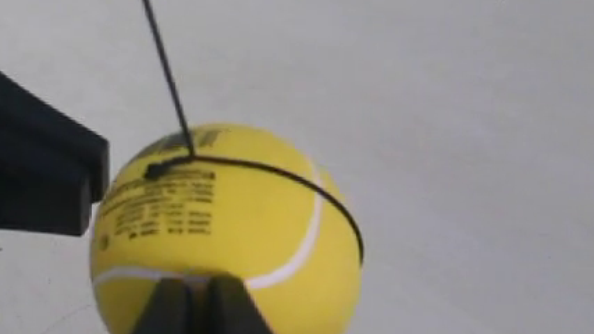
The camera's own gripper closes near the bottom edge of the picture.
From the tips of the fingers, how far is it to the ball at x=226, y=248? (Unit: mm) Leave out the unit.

16

